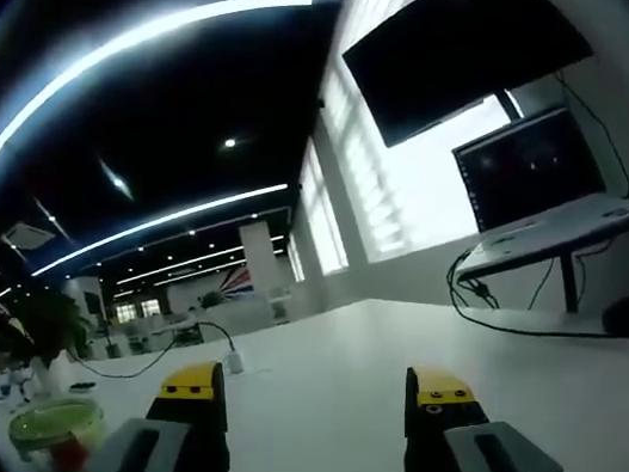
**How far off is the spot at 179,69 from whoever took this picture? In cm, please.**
approximately 169.2 centimeters

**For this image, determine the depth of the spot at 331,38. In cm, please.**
approximately 176.3 centimeters

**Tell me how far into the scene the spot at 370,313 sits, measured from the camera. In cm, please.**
approximately 79.5 centimeters

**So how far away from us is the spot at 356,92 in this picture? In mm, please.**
approximately 1687 millimeters

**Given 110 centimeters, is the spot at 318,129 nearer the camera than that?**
no

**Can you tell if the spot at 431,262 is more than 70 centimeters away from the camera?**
yes

